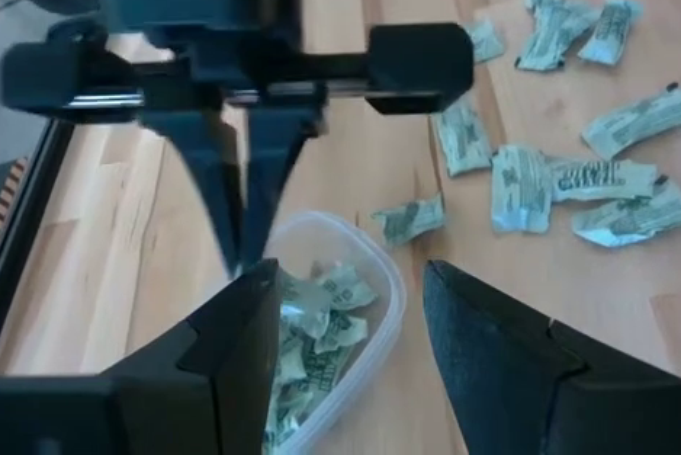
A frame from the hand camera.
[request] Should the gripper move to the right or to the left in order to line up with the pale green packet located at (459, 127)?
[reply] right
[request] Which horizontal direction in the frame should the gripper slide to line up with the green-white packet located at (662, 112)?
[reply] right
